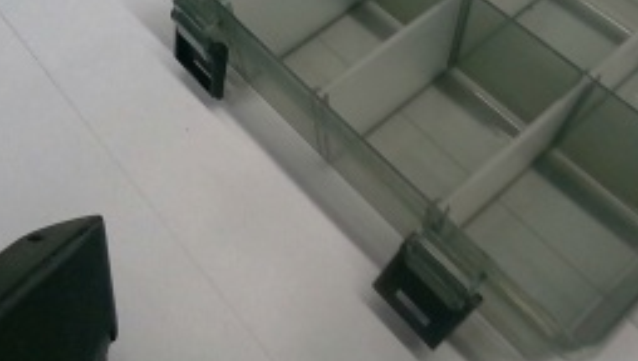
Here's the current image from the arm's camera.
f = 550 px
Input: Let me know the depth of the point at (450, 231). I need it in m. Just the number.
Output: 0.140
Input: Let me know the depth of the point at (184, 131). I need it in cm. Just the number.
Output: 20.8
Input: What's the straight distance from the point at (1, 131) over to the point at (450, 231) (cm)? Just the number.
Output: 17.6
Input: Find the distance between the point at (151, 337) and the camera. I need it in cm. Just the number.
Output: 17.4
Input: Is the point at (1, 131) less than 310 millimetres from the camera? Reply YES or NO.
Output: YES.
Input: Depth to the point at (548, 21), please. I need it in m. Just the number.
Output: 0.219
